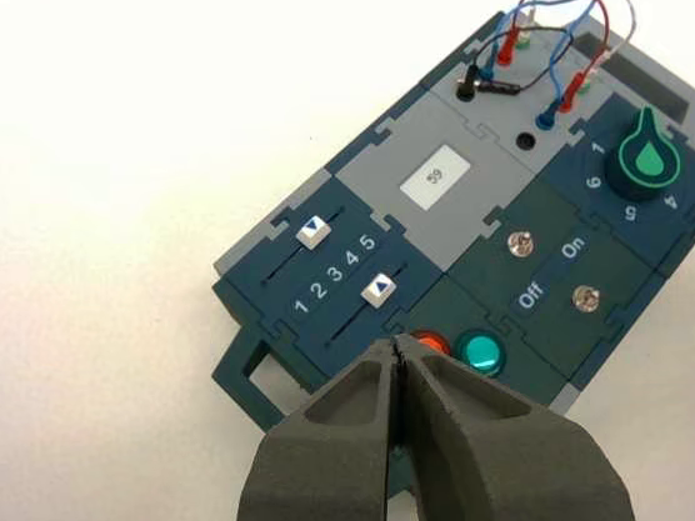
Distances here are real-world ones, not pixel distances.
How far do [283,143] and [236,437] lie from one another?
0.804ft

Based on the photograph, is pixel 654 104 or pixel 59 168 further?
pixel 59 168

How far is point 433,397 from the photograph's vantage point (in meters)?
0.098

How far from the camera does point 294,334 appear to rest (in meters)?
0.329

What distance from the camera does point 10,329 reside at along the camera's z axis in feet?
1.349

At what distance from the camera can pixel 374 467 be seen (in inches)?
2.93

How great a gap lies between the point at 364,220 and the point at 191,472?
0.216m

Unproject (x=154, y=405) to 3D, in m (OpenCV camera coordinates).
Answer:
(-0.141, 0.106, 0.397)

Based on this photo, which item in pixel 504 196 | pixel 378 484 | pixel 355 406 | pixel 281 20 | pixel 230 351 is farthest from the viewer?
pixel 281 20

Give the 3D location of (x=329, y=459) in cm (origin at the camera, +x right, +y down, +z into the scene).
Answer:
(-0.3, 2.8, 7.6)

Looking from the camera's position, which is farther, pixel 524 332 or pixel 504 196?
pixel 504 196

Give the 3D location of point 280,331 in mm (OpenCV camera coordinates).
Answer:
(-40, 43, 328)

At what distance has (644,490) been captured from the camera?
0.386m

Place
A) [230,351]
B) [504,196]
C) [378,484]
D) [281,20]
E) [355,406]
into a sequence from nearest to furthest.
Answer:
1. [378,484]
2. [355,406]
3. [230,351]
4. [504,196]
5. [281,20]

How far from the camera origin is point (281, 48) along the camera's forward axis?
50.4 cm

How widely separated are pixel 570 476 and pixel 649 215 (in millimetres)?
346

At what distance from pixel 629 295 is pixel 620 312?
1.4 cm

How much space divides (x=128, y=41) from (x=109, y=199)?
160 millimetres

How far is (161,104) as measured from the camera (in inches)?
18.91

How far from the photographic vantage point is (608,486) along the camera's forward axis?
6.9cm

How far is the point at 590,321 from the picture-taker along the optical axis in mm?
337

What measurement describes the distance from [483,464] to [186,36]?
1.702 ft
